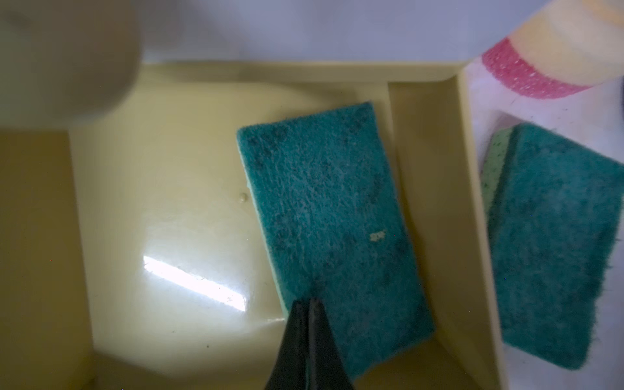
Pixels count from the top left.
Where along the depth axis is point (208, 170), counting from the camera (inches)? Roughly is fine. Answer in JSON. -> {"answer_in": 5}
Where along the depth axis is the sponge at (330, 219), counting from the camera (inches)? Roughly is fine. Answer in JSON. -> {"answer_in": 4}
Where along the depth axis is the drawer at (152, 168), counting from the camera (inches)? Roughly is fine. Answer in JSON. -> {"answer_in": 5}
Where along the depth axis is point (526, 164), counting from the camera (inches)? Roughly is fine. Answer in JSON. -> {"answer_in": 5}
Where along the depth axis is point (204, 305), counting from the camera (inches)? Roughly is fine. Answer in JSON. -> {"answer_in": 5}
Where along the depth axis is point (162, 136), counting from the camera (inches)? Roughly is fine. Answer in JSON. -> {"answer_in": 5}
